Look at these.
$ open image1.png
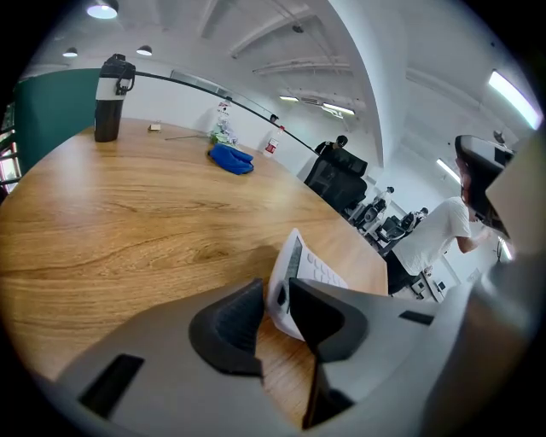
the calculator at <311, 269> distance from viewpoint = 14.7 cm
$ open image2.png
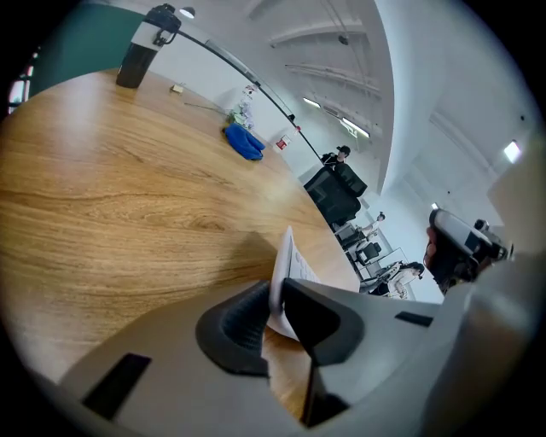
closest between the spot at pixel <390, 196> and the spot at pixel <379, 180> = the spot at pixel <379, 180>
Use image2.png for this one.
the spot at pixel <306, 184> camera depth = 118.9 cm
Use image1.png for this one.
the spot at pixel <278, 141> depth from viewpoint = 78.1 cm
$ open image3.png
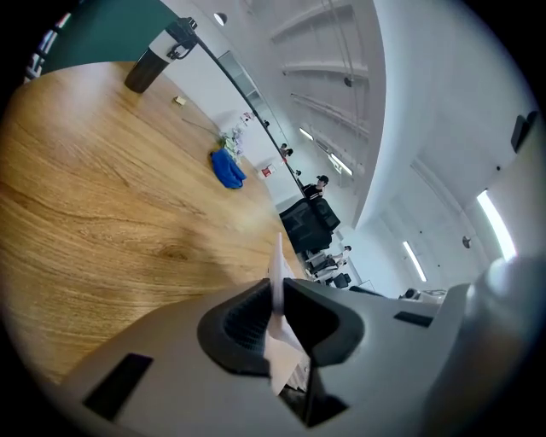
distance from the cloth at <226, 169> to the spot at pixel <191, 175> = 12.2 cm
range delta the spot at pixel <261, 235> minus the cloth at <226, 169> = 7.7 cm
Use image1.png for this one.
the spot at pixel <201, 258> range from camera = 12.4 cm
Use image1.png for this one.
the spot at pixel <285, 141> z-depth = 89.7 cm
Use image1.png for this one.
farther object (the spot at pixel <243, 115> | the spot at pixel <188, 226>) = the spot at pixel <243, 115>
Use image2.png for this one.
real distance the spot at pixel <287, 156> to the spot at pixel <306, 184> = 33.4 cm
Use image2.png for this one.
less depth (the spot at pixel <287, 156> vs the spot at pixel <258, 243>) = the spot at pixel <258, 243>
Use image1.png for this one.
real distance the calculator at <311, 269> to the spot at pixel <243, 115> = 83.2 cm
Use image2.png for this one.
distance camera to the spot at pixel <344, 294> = 6.7 cm
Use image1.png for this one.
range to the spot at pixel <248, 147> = 78.0 cm
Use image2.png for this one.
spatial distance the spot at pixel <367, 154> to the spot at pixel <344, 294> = 550.0 cm
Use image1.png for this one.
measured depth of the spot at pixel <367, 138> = 335.4 cm
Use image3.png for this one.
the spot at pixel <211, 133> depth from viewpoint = 45.7 cm
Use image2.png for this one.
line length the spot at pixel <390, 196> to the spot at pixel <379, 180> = 111.4 cm
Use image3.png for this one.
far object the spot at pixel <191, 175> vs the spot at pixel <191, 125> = the spot at pixel <191, 125>
